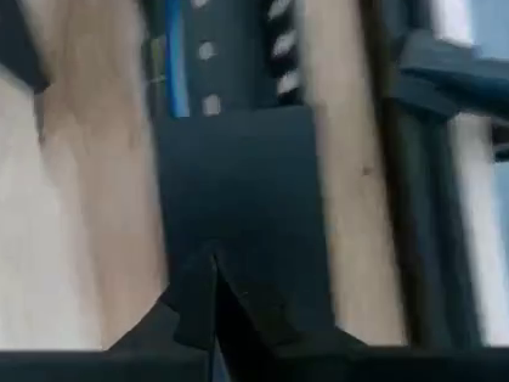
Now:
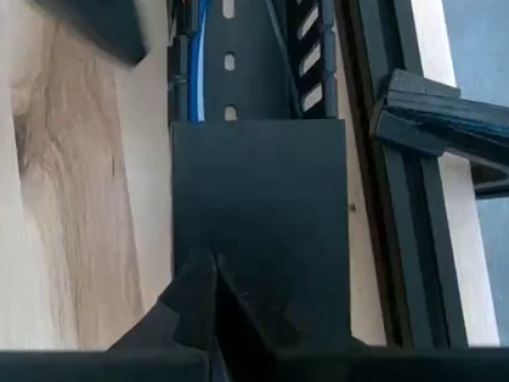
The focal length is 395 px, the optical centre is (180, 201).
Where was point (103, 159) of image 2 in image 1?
[121, 131]
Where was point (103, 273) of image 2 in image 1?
[124, 242]
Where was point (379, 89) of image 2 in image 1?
[393, 50]
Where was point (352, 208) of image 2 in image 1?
[366, 172]
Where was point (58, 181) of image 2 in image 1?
[78, 154]
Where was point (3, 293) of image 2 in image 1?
[28, 263]
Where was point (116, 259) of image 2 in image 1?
[135, 229]
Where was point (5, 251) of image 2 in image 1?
[29, 222]
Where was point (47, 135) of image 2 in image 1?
[65, 108]
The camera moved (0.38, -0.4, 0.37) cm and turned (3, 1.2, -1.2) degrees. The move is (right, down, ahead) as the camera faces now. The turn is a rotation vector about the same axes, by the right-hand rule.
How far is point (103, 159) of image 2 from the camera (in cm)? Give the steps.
Same point in image 1: (121, 131)
Lens distortion: small
Corrected for the turn = (121, 131) rotated by (-3, -1.2, 1.2) degrees = (114, 151)
Disparity in x = 114 − 103 = 11 px
Pixels from centre = 114 − 180 = -66 px
Depth = (focal length × move right − pixels from centre × move ahead) ÷ disparity = (395 × 0.38 − (-66) × 0.37) ÷ 11 = (150.1 − (-24.42)) ÷ 11 = 174.52 ÷ 11 = 15.9 cm
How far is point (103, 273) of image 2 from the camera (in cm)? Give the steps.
Same point in image 1: (124, 242)
Lens distortion: small
Corrected for the turn = (124, 242) rotated by (-3, -1.2, 1.2) degrees = (114, 262)
Disparity in x = 114 − 103 = 11 px
Pixels from centre = 114 − 180 = -66 px
Depth = (focal length × move right − pixels from centre × move ahead) ÷ disparity = (395 × 0.38 − (-66) × 0.37) ÷ 11 = (150.1 − (-24.42)) ÷ 11 = 174.52 ÷ 11 = 15.9 cm
